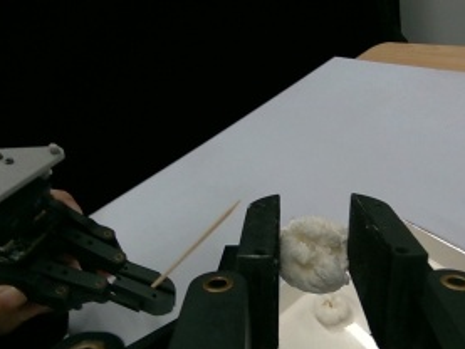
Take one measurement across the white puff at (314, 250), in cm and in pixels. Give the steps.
Physical span ~ 1.9 cm
Edge pixels: (314, 217), (314, 292)
Apparent span = 292 - 217 = 75 px
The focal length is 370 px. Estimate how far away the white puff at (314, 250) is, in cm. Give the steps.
Depth = focal length * physical span / apparent span = 370 * 1.9 / 75 = 9.4 cm
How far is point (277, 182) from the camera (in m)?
0.396
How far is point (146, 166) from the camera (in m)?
1.146
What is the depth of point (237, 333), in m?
0.056
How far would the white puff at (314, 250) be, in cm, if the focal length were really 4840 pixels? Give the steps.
Depth = focal length * physical span / apparent span = 4840 * 1.9 / 75 = 122.6 cm
